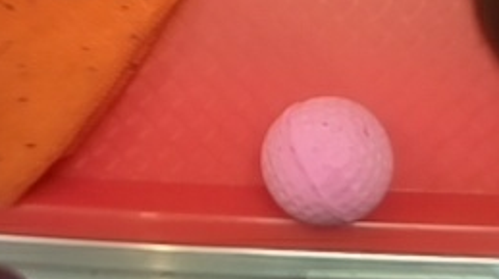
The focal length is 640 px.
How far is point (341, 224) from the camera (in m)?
0.203
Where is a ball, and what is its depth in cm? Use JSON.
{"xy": [324, 158], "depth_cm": 18.0}
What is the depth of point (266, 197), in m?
0.214
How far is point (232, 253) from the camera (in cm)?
20.7
